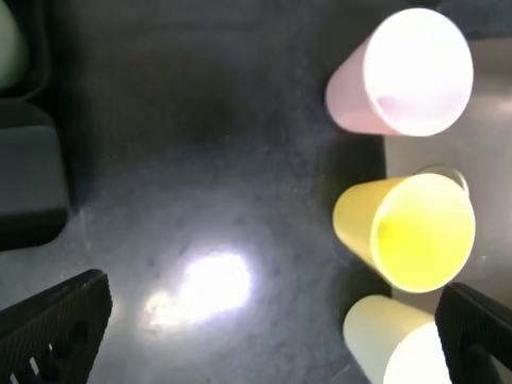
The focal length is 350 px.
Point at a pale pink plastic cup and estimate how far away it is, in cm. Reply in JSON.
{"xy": [420, 54], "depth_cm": 23.7}
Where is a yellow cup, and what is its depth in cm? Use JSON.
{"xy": [402, 217], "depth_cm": 27.0}
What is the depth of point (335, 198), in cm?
29.9
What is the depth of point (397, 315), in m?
0.257
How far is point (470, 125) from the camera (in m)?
0.332
